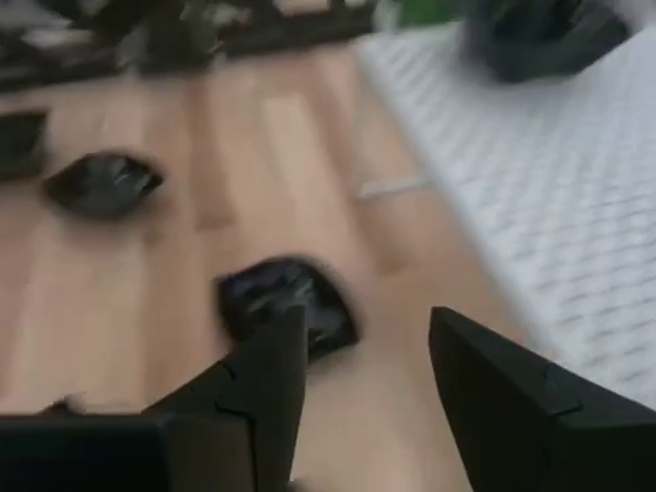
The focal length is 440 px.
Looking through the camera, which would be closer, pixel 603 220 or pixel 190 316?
pixel 603 220

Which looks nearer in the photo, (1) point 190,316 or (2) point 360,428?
(2) point 360,428

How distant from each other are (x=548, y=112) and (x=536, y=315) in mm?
137

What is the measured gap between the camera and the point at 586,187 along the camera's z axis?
0.21m

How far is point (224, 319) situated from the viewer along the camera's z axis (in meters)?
0.30

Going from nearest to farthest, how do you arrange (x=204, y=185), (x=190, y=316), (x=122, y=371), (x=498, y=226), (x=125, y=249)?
1. (x=498, y=226)
2. (x=122, y=371)
3. (x=190, y=316)
4. (x=125, y=249)
5. (x=204, y=185)

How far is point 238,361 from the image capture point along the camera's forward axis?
75mm

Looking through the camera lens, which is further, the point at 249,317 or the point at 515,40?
the point at 249,317

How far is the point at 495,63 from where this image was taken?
0.833 ft

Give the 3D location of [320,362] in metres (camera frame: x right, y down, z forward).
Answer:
(-0.005, 0.079, 0.301)

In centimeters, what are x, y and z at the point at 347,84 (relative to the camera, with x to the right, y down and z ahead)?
(2.3, -19.1, 52.6)

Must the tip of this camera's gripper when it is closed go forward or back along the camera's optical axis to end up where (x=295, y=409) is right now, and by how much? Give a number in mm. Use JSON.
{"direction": "back", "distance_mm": 20}

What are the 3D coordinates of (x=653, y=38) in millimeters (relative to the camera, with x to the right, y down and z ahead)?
(218, -138, 296)

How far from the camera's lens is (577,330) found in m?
0.16

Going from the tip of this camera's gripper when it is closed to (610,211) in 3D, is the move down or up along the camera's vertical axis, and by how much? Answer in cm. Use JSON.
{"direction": "up", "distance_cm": 3.4}

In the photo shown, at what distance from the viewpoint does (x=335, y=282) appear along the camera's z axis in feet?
1.02

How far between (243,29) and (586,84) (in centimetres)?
45.4

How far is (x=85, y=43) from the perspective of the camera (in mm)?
560

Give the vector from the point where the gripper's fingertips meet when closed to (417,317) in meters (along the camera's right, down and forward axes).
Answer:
(0.054, 0.033, 0.213)

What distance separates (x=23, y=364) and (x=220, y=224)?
0.17 metres

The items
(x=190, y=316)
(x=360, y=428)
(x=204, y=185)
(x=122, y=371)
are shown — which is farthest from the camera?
(x=204, y=185)

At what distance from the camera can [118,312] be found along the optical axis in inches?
12.94

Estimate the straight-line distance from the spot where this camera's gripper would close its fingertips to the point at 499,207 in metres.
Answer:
0.12

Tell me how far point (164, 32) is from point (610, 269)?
531 mm

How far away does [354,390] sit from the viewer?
288 mm

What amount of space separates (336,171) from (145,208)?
17.8 cm

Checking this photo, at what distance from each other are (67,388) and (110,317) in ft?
0.18
